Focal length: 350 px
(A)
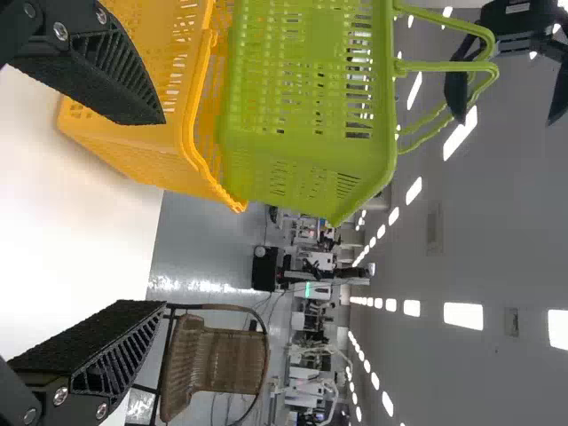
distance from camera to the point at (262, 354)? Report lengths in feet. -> 6.2ft
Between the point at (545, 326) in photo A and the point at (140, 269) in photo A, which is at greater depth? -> the point at (545, 326) in photo A
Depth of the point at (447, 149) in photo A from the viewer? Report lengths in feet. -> 17.0ft
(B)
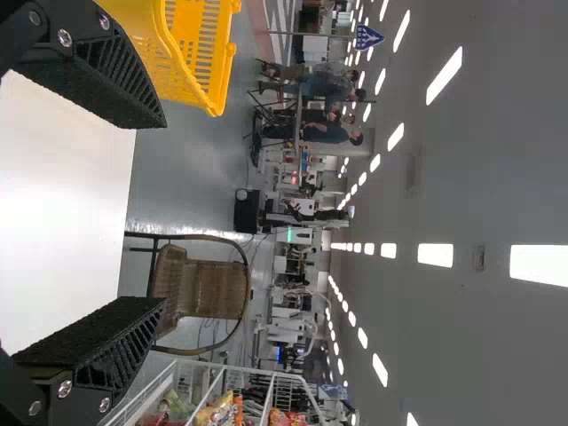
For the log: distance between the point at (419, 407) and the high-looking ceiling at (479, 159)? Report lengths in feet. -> 11.0ft
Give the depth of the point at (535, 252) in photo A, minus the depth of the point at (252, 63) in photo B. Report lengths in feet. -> -7.2ft
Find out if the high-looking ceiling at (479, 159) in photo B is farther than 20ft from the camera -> no
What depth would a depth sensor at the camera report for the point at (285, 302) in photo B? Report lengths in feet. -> 27.3ft
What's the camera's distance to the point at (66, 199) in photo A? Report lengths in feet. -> 1.5ft
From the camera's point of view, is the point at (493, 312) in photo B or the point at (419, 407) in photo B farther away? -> the point at (419, 407) in photo B
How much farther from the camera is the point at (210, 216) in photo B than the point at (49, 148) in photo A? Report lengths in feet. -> 10.6ft
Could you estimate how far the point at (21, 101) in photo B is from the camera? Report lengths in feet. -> 1.4ft
